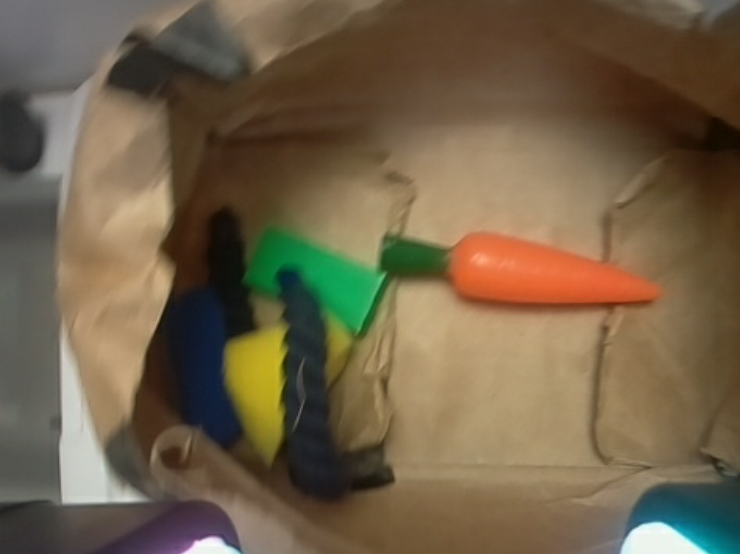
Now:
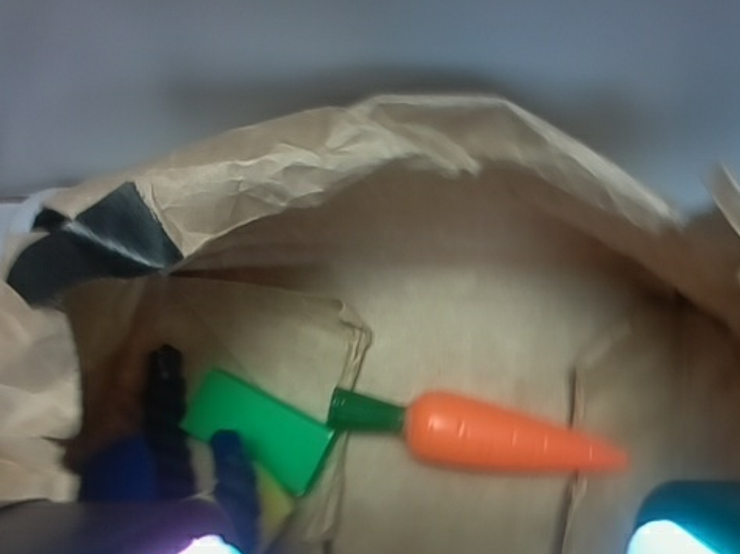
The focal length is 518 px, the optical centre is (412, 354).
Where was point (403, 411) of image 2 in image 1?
[448, 252]
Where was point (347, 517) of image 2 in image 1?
[400, 358]
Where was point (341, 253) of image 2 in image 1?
[382, 112]
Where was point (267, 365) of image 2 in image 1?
[319, 223]
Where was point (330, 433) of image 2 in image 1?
[381, 276]
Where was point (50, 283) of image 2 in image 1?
[147, 81]
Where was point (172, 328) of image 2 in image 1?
[229, 193]
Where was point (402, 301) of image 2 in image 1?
[442, 156]
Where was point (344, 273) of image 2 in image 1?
[386, 132]
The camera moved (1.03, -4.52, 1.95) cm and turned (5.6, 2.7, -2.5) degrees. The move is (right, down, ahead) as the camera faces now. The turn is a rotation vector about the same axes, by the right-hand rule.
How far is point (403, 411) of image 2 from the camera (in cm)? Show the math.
In image 1: (448, 252)
Lens distortion: small
Corrected for the turn = (448, 252) rotated by (-5.6, -2.7, 2.5) degrees = (426, 305)
Shift in y = 305 − 411 = -106 px
Pixels from centre = 305 − 354 = -49 px
Depth = (focal length × move down − pixels from centre × move ahead) ÷ shift = (518 × (-4.52) − (-49) × 1.95) ÷ (-106) = (-2341.36 − (-95.55)) ÷ (-106) = -2245.81 ÷ (-106) = 21.2 cm
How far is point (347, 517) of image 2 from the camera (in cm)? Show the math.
In image 1: (400, 358)
Lens distortion: small
Corrected for the turn = (400, 358) rotated by (-5.6, -2.7, 2.5) degrees = (374, 408)
Shift in y = 408 − 517 = -109 px
Pixels from centre = 408 − 354 = 54 px
Depth = (focal length × move down − pixels from centre × move ahead) ÷ shift = (518 × (-4.52) − 54 × 1.95) ÷ (-109) = (-2341.36 − 105.3) ÷ (-109) = -2446.66 ÷ (-109) = 22.4 cm
